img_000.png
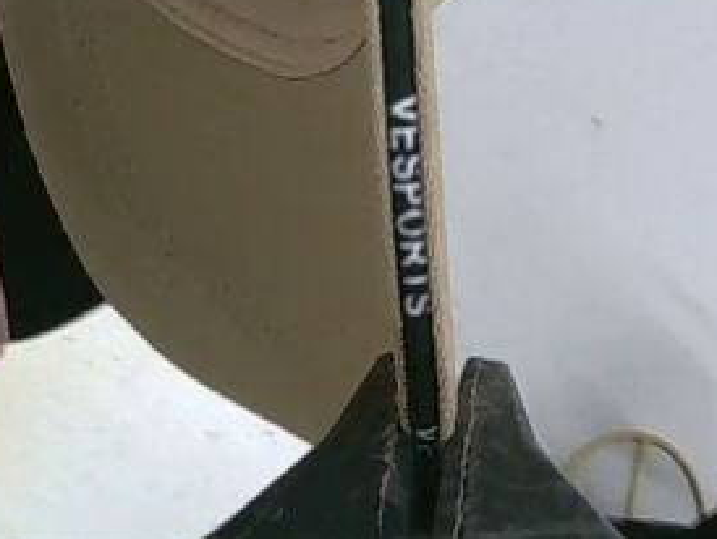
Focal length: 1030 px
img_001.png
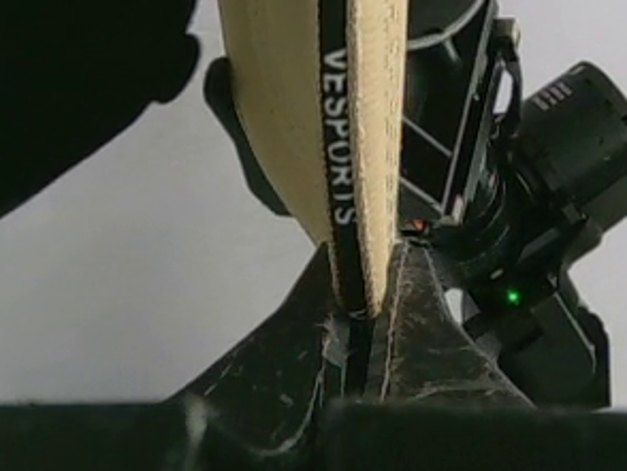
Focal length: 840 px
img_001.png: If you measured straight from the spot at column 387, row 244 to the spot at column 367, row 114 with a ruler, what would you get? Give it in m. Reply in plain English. Just about 0.029 m.
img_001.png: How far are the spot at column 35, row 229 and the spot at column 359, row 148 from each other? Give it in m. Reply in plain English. Looks like 0.623 m.
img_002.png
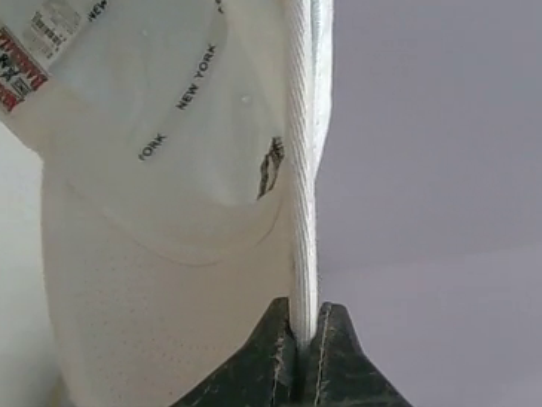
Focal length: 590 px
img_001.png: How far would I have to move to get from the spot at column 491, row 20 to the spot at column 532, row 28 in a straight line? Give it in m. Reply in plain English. Around 0.357 m.
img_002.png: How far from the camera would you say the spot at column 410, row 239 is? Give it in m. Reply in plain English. 1.009 m or so.
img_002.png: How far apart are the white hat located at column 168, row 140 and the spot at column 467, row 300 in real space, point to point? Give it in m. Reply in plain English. ~0.851 m
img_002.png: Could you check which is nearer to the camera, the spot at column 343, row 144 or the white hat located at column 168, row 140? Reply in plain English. The white hat located at column 168, row 140 is in front.
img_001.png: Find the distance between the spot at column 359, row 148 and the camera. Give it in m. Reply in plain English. Close to 0.095 m.
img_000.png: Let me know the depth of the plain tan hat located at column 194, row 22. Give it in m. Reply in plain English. Somewhere near 0.175 m.
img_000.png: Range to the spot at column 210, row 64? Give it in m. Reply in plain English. I'd estimate 0.182 m.
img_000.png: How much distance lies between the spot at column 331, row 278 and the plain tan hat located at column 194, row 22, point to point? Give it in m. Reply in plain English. Roughly 0.048 m in a straight line.
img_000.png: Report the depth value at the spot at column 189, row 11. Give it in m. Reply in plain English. 0.174 m from the camera.
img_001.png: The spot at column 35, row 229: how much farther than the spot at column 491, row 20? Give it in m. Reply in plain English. Close to 0.357 m.
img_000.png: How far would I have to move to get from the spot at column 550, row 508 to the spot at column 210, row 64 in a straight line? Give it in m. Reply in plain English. It comes to 0.118 m.
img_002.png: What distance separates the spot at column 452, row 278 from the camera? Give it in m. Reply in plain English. Looks like 1.008 m.
